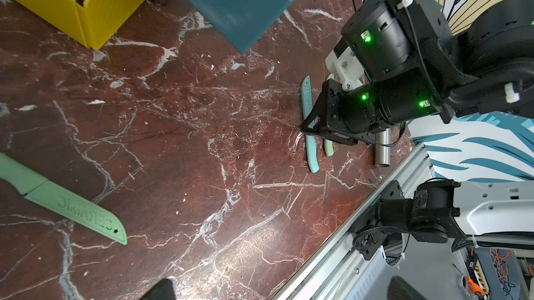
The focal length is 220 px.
Please say if the green knife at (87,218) is on the left or right of the tool.
left

How much further along its pointing direction must the tool tip go to reach the level of the green knife in meters?
0.099

